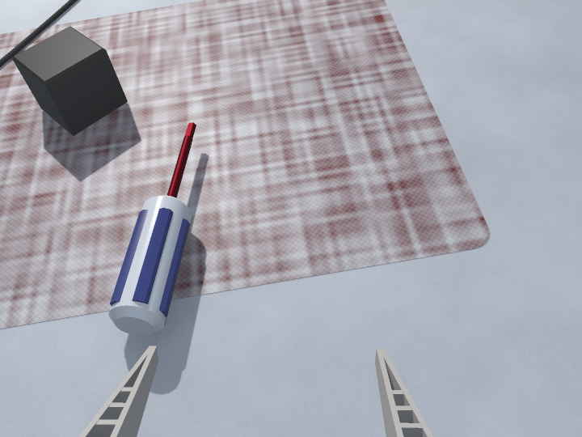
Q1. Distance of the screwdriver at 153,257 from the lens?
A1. Approx. 0.215 m.

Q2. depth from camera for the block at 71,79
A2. Approx. 0.280 m.

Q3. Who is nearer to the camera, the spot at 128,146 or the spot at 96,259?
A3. The spot at 96,259.

